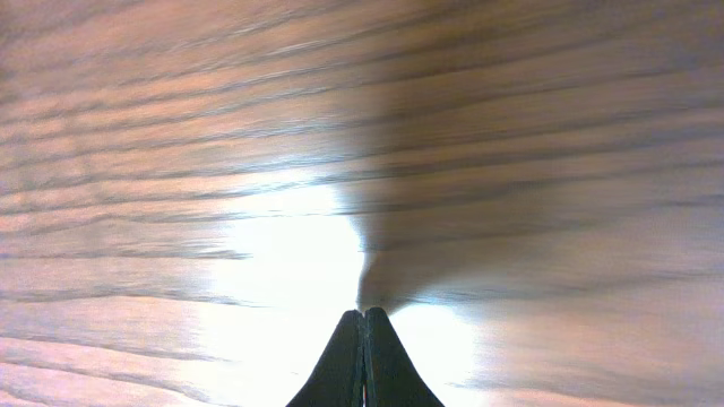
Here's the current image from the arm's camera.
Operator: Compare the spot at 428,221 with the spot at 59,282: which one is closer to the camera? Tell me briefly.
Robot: Going with the spot at 428,221.
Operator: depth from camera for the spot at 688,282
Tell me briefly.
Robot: The depth is 81 millimetres.
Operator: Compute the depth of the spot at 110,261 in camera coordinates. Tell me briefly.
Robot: The camera is 111 millimetres from the spot at 110,261.
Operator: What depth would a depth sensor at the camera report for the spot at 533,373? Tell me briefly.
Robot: Its depth is about 97 millimetres.
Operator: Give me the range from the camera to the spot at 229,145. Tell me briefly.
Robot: Depth: 89 millimetres.
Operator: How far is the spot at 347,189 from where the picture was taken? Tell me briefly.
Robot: Somewhere near 88 millimetres.
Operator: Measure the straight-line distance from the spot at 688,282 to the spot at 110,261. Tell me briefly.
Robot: 152 millimetres
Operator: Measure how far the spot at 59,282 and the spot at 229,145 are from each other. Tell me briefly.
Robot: Around 83 millimetres, point to point.
